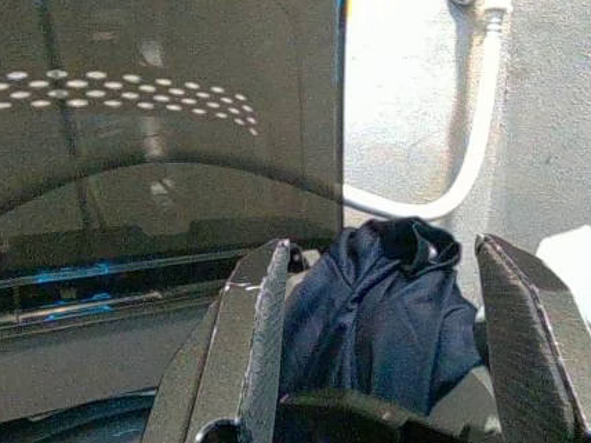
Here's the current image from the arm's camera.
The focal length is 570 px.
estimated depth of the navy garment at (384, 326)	0.401 metres.
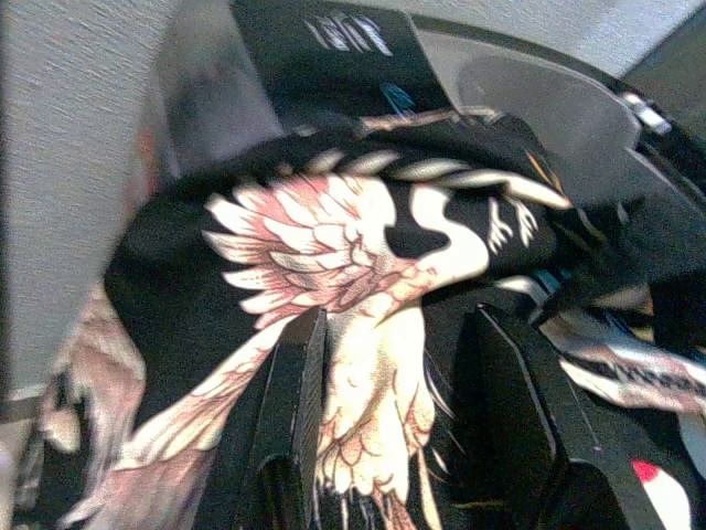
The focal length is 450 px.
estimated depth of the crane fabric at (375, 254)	0.115 metres.
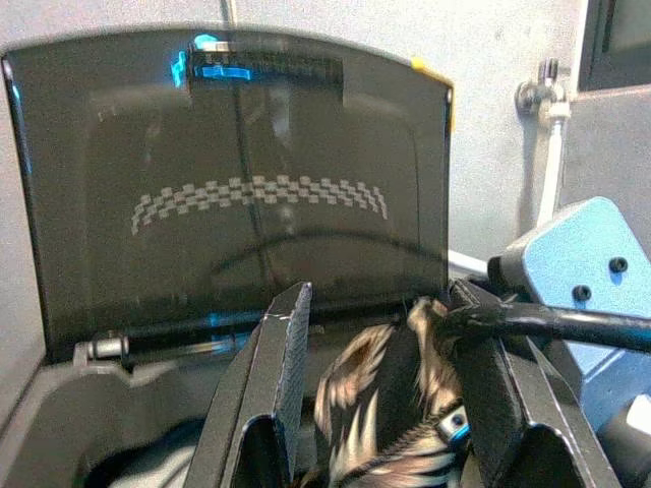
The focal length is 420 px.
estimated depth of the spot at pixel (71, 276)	0.376 metres.
